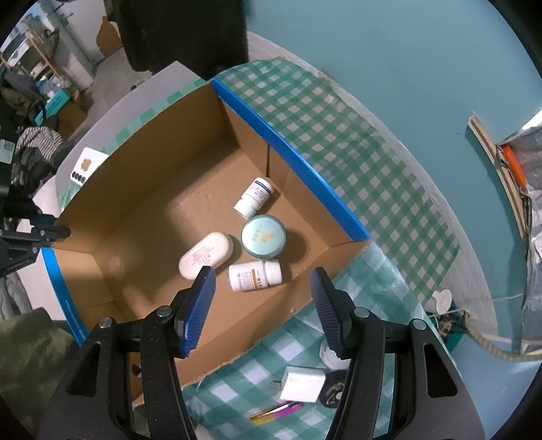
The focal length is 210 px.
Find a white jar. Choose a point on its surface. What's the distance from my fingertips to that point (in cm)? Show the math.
Where the fingertips would meet: pixel (264, 276), depth ~ 12.9 cm
White jar: pixel (258, 274), depth ~ 22.4 cm
Ahead = object depth - fingertip depth = 22.4 - 12.9 = 9.5 cm
Right of the fingertips ~ -0.5 cm
Down from the fingertips ~ 2.4 cm
Distance = sqrt(ahead**2 + right**2 + down**2) = sqrt(9.5**2 + (-0.5)**2 + 2.4**2) = 9.8 cm
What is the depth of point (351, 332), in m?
0.064
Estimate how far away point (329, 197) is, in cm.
16.4
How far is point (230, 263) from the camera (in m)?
0.258
